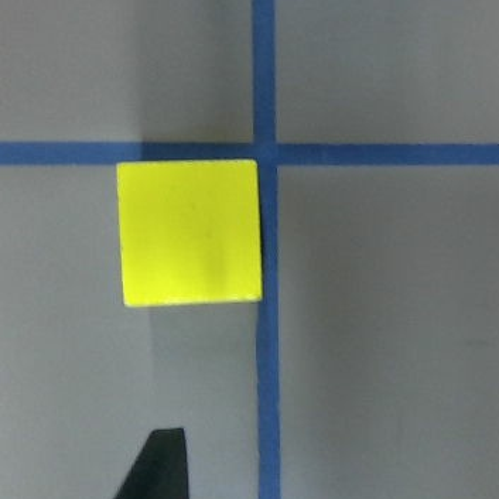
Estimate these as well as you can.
Query: What's the minimum gripper opening that fits around the block seen at (188, 215)?
Result: 0.049 meters
